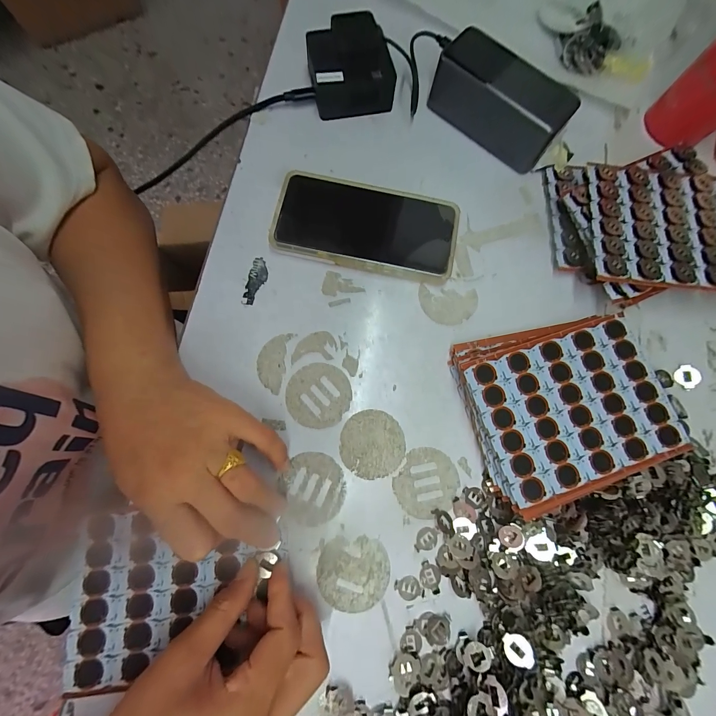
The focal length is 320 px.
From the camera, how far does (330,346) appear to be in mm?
276

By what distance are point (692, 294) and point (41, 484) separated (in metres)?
0.560

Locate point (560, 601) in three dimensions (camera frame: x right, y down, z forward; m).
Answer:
(0.148, 0.178, 0.232)

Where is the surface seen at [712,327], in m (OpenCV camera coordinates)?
(0.342, -0.030, 0.306)

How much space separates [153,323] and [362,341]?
173 mm

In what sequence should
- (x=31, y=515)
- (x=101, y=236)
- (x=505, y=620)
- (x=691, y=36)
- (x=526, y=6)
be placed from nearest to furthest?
(x=31, y=515), (x=505, y=620), (x=101, y=236), (x=691, y=36), (x=526, y=6)

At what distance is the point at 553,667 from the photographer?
0.752ft

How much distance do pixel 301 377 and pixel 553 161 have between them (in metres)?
0.328

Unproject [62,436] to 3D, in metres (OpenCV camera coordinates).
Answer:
(-0.185, 0.049, 0.198)

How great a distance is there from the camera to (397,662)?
22.8 centimetres

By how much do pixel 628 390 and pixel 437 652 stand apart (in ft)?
0.818

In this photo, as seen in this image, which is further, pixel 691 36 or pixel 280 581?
pixel 691 36

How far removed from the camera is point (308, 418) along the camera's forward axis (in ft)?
0.862

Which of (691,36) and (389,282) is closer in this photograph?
(389,282)

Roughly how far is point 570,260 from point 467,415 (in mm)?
180

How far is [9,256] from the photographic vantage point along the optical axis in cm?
19.5

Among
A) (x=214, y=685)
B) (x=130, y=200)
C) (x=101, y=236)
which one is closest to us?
(x=214, y=685)

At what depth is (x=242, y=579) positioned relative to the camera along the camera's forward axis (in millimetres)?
216

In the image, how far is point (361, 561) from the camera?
24.1 cm

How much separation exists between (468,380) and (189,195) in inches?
51.54

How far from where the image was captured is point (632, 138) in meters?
0.361

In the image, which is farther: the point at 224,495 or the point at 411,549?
the point at 411,549

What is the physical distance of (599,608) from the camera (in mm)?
244
